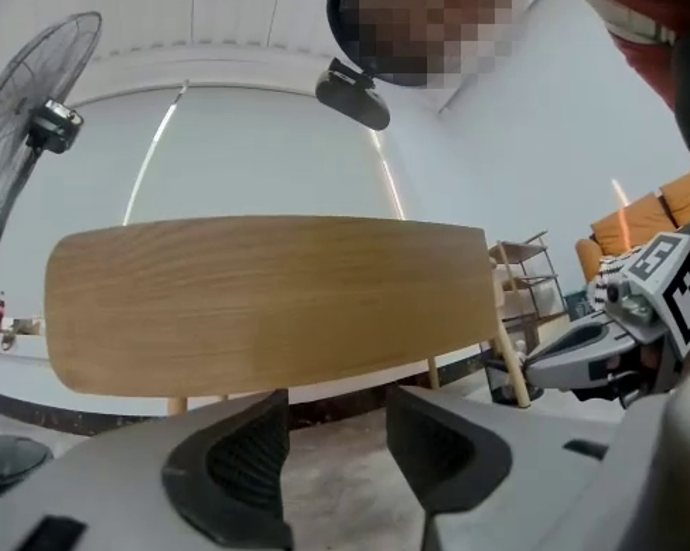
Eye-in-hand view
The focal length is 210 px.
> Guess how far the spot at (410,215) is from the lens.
1.51 m
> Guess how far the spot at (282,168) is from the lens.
1.26 m
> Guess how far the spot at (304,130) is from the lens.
1.46 m
